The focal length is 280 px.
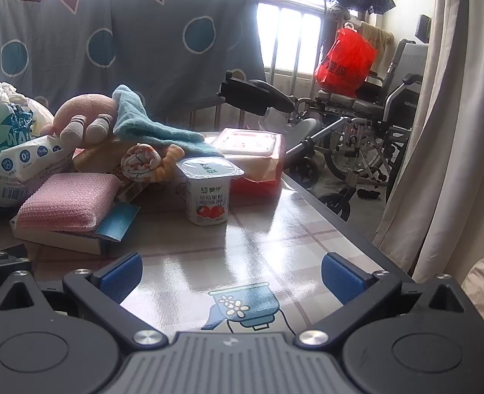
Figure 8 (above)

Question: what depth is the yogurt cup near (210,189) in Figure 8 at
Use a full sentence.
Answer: Seen from the camera, the yogurt cup near (210,189) in Figure 8 lies at a depth of 305 millimetres.

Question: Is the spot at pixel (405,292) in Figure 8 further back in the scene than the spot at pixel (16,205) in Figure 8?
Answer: nope

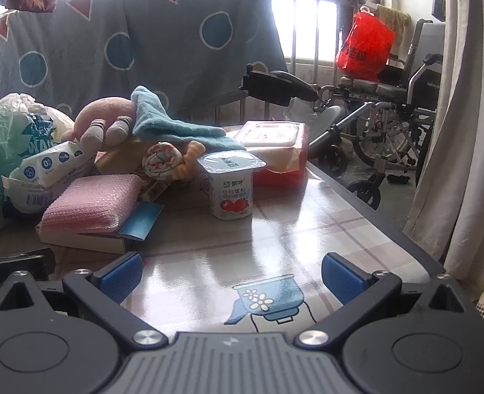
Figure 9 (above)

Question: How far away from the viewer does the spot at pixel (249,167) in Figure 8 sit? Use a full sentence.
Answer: The camera sees the spot at pixel (249,167) in Figure 8 at a depth of 374 millimetres.

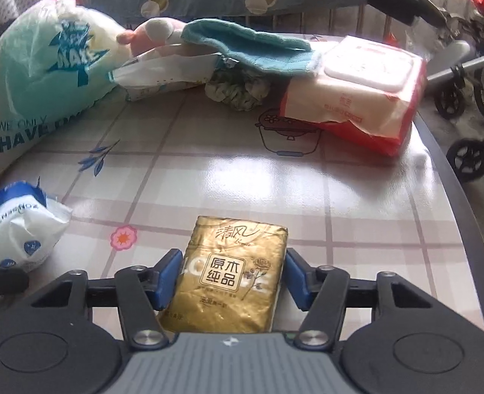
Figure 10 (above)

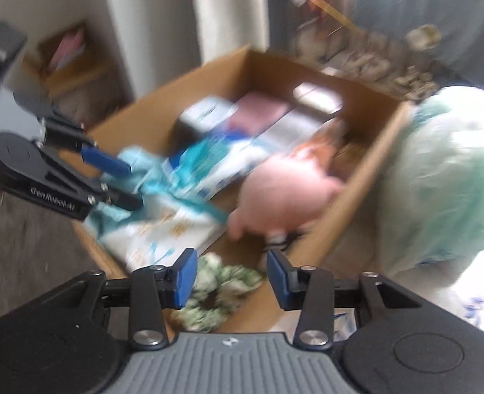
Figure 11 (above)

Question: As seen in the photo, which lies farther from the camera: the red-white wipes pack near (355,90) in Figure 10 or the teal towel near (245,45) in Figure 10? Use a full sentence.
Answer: Of the pair the red-white wipes pack near (355,90) in Figure 10 and the teal towel near (245,45) in Figure 10, the one farther out is the teal towel.

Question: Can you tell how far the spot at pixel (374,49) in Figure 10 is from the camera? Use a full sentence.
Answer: Looking through the camera, the spot at pixel (374,49) in Figure 10 is about 276 millimetres away.

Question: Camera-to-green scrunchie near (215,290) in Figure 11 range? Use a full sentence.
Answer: The camera sees the green scrunchie near (215,290) in Figure 11 at a depth of 298 millimetres.

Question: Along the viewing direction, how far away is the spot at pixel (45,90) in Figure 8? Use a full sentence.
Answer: The range from the camera to the spot at pixel (45,90) in Figure 8 is 1214 millimetres.

